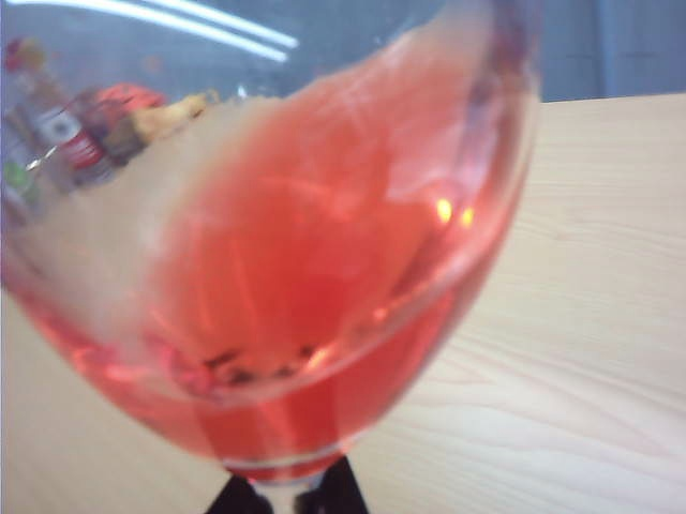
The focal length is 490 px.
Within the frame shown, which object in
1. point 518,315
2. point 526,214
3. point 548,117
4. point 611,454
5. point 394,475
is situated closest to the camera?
point 611,454

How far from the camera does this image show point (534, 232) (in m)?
0.381

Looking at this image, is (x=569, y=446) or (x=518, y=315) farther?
(x=518, y=315)

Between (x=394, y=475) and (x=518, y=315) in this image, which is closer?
(x=394, y=475)

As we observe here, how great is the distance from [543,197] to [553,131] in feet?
0.397

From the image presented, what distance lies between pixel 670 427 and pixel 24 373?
1.736 ft

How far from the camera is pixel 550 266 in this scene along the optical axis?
34.6cm

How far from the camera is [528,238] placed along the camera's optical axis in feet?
1.237

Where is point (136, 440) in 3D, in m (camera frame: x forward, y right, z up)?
(0.349, -0.151, -0.132)

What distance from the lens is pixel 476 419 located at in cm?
27.2

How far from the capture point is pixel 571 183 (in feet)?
1.358

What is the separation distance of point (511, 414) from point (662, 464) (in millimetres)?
71

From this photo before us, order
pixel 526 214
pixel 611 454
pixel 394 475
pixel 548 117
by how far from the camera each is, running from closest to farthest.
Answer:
pixel 611 454 < pixel 394 475 < pixel 526 214 < pixel 548 117

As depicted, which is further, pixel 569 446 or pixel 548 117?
pixel 548 117

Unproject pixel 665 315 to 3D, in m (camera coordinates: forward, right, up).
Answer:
(0.283, 0.182, -0.035)

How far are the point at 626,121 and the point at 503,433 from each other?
34.9 centimetres

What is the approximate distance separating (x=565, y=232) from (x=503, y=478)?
199mm

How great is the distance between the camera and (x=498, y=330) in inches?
12.44

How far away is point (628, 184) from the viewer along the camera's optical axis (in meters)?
0.387

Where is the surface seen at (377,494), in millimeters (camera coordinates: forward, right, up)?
(257, 15, -125)

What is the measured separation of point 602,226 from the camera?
36.0cm

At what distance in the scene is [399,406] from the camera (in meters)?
0.296

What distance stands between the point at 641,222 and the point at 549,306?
102 millimetres
